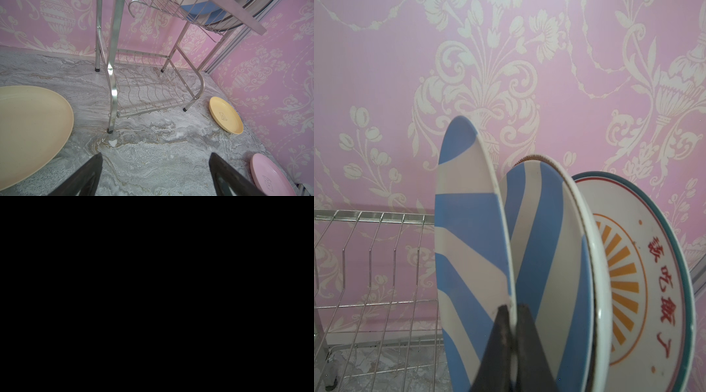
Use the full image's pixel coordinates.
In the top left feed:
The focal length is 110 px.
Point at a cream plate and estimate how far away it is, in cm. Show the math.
Location: (30, 125)
Edges: (37, 86), (37, 171)
Apparent span = 171 - 86 = 85 px
Actual span ~ 18.1 cm
Depth = focal length * actual span / apparent span = 110 * 18.1 / 85 = 23.4 cm
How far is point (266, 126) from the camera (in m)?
0.62
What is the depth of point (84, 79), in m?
0.37
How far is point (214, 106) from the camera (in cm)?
58.9
